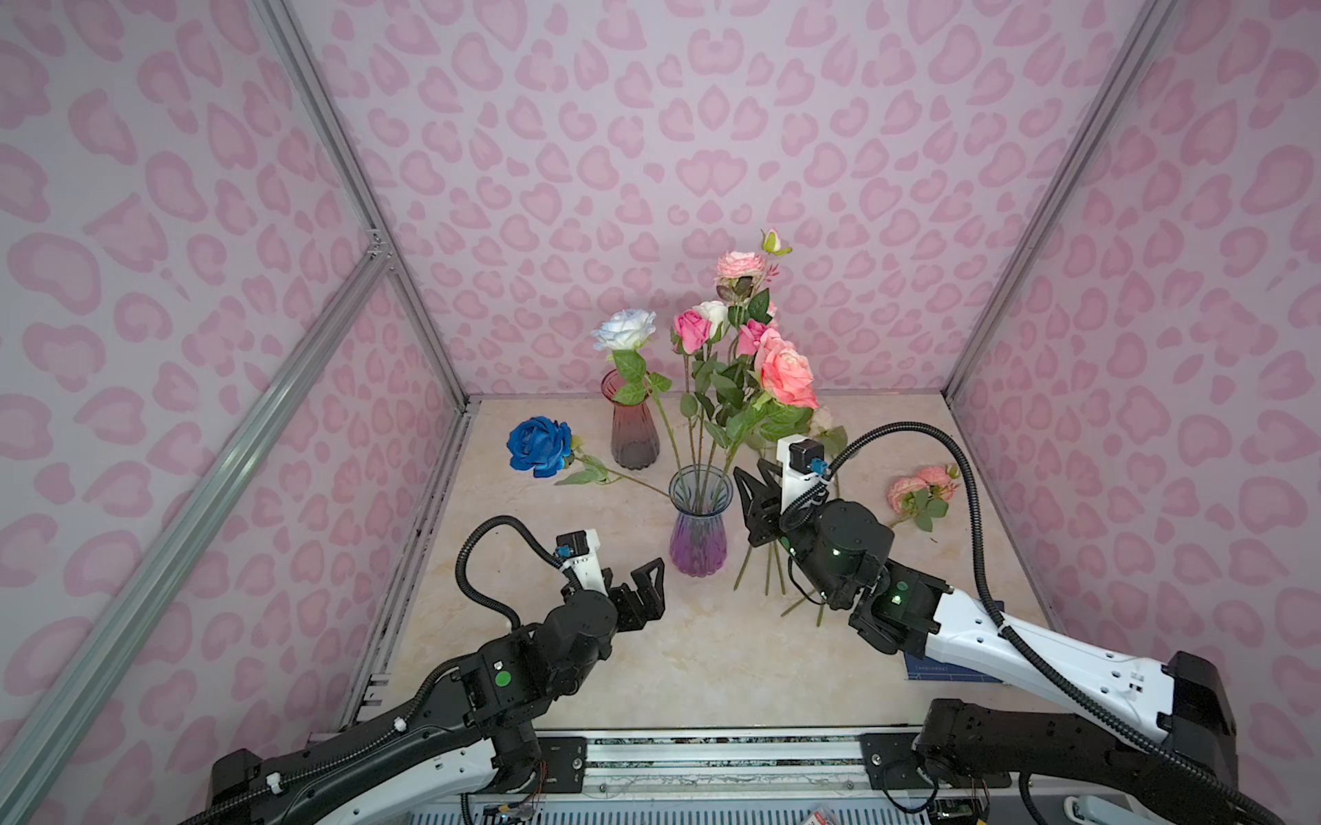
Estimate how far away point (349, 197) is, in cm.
86.9
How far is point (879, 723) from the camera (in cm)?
79.8
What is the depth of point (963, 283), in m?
1.045
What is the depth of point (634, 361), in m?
0.713
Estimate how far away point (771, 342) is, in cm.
66.1
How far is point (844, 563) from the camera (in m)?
0.511
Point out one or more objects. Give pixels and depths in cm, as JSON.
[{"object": "pale blue white rose", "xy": [625, 331], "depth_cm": 68.4}, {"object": "red grey glass vase", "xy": [636, 440], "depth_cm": 103.3}]
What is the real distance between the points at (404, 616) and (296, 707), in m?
0.193
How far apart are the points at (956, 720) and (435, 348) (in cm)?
114.8
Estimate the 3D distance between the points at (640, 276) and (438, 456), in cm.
62.2
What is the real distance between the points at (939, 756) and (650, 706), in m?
0.405
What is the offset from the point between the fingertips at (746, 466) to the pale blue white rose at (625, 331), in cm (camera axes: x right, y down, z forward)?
-16.3, -18.0, -0.8
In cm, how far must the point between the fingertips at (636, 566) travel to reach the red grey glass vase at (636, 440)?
34.1
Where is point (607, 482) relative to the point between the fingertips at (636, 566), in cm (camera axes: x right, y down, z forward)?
-3.1, -12.8, -7.0
